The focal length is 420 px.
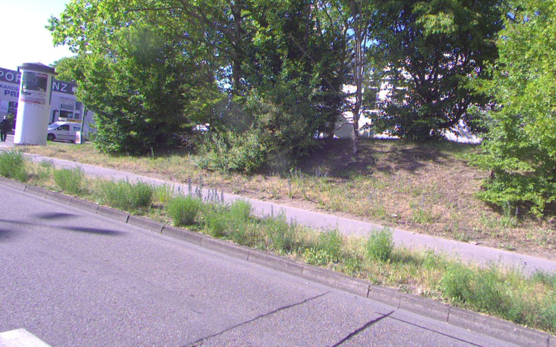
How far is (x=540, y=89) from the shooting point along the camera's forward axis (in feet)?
28.4

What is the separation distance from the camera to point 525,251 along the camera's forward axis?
7.74m

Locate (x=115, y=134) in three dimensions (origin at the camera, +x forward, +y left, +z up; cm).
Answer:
(1864, 680, 157)

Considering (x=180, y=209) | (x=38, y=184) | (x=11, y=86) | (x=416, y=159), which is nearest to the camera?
(x=180, y=209)

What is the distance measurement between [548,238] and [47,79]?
23210mm

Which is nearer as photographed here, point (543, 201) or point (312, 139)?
point (543, 201)

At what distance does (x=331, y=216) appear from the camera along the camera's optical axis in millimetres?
10064

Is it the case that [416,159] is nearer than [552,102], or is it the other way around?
[552,102]

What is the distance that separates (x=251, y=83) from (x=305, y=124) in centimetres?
326

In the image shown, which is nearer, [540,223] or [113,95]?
[540,223]

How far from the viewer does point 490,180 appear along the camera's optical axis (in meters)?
10.2

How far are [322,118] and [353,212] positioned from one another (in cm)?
541

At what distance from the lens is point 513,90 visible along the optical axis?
965 cm

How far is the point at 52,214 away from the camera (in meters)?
8.37

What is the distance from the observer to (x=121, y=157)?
17.8 metres

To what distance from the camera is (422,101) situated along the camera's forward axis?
15401 millimetres

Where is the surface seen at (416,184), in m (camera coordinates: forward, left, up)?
(11.62, -3.98, -0.32)

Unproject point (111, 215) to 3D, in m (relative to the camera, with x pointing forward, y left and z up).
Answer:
(8.52, 3.17, -0.79)

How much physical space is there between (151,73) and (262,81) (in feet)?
15.4

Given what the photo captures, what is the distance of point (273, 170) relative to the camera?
46.5 ft

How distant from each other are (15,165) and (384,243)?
10.0 metres

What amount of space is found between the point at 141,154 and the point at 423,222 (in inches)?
497

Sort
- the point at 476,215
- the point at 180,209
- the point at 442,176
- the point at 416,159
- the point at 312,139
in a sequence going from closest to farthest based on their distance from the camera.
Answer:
the point at 180,209, the point at 476,215, the point at 442,176, the point at 416,159, the point at 312,139
